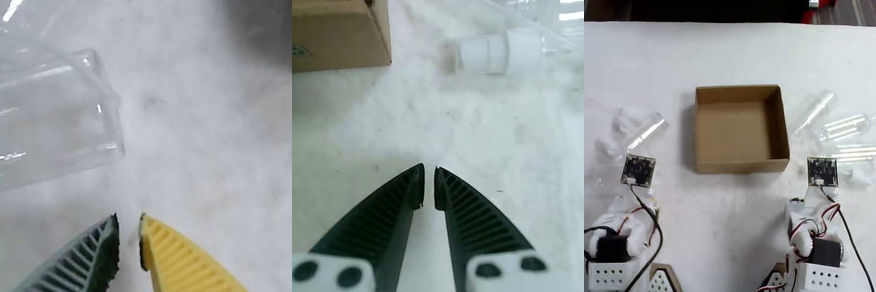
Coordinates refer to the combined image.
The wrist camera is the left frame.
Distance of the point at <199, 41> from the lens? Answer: 0.174 meters
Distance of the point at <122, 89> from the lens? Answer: 0.173 meters
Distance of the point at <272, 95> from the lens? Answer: 0.164 meters
